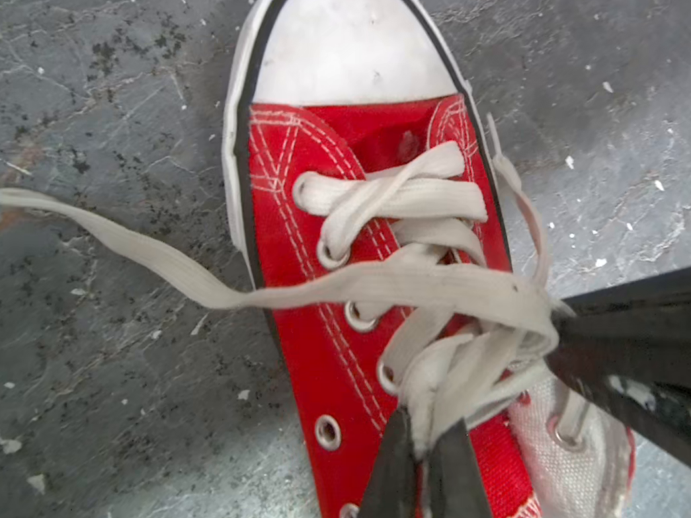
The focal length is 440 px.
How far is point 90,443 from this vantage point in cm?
15.3

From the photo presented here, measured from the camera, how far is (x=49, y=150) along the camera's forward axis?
0.154m

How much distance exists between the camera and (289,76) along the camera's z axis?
0.143 m

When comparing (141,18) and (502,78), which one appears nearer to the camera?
(141,18)

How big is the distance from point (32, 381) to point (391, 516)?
122mm

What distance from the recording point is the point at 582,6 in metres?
0.203

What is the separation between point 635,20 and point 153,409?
0.281 meters

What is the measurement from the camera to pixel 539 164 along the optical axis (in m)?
0.191

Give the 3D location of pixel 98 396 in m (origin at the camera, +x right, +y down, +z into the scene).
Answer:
(-0.070, 0.036, 0.154)

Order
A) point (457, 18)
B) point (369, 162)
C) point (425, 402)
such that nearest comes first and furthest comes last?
point (425, 402) < point (369, 162) < point (457, 18)

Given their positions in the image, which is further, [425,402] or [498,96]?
[498,96]

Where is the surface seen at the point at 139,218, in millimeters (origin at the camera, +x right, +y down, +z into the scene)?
(-64, -14, 158)

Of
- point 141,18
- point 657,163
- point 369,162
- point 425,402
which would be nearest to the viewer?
point 425,402

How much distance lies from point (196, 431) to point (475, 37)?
181 millimetres

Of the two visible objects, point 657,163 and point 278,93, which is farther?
point 657,163

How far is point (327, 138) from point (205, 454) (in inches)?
3.97

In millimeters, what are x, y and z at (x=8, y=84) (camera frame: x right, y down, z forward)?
(-102, -52, 153)

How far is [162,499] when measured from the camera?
6.16 inches

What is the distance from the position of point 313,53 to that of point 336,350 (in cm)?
9.2

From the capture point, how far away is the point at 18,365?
151 millimetres

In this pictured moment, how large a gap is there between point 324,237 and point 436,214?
3.1 centimetres

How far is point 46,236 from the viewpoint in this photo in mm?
153

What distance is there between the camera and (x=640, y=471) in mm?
193
